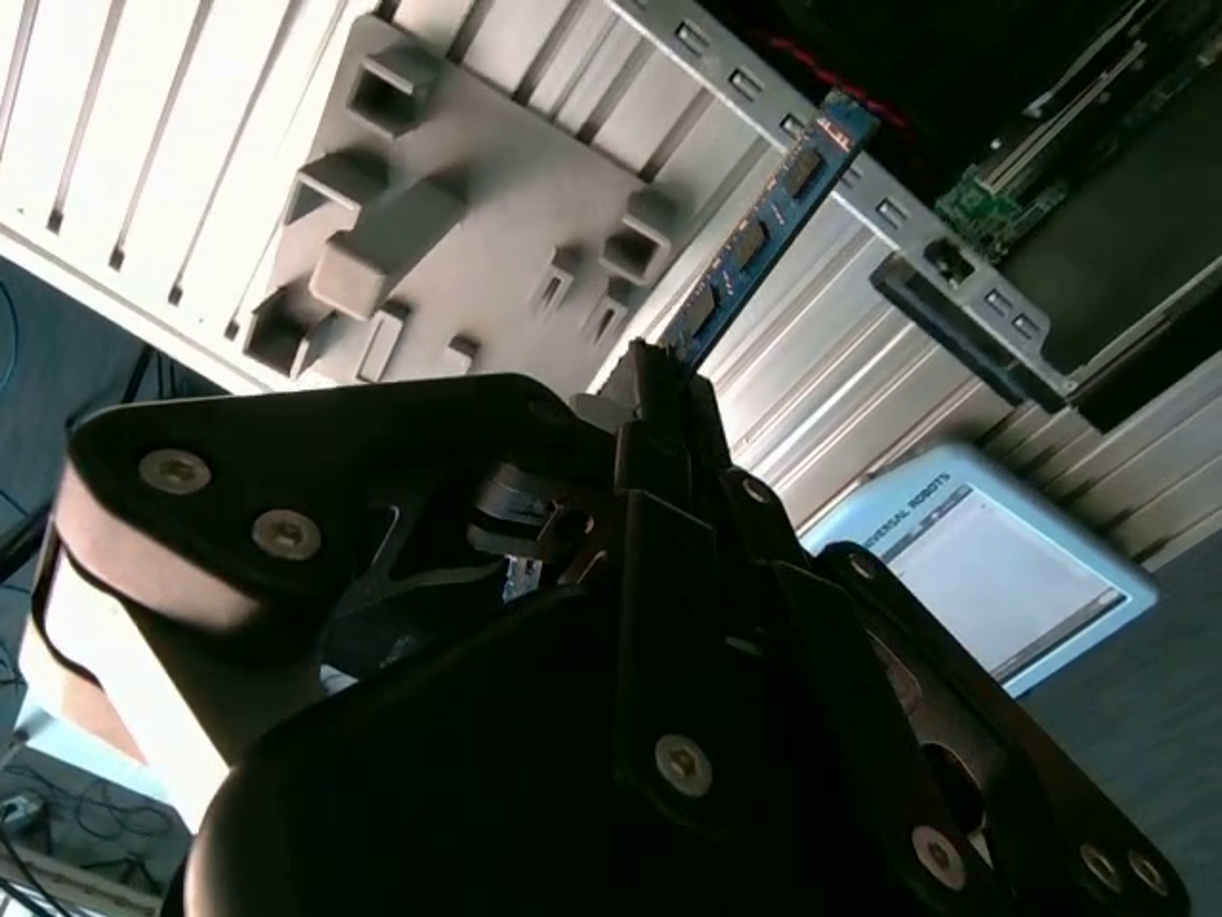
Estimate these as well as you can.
Q1. how long the ram in real life
Measure in centimeters.
A1. 6.0 centimetres

